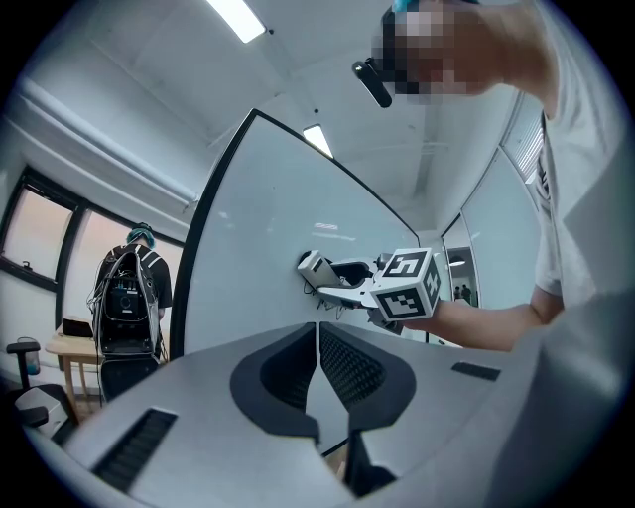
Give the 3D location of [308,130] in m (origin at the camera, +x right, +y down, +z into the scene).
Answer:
(-0.098, -1.275, 1.295)

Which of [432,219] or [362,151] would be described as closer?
[362,151]

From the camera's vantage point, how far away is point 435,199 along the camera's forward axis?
235.6 centimetres

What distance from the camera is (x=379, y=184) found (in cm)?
269.8

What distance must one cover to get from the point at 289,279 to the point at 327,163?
38.6 cm

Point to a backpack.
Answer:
(128,298)

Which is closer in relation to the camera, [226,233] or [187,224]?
[226,233]

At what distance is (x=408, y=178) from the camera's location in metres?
2.42

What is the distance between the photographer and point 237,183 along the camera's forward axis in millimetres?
244

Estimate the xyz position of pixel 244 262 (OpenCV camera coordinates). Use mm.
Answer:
(-120, 15, 232)

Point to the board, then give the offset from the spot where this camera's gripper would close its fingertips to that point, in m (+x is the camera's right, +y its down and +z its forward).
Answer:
[259, 248], offset (-0.110, -0.062, 0.144)

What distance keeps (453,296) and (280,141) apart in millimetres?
3081

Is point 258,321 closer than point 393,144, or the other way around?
point 258,321

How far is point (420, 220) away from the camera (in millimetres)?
2737

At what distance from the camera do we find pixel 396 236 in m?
0.69

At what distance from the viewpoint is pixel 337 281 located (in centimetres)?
30.5

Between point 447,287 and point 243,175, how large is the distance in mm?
3054

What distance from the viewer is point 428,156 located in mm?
2010

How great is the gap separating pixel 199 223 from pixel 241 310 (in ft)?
0.49

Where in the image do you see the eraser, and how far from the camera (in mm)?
(311, 266), 273 mm
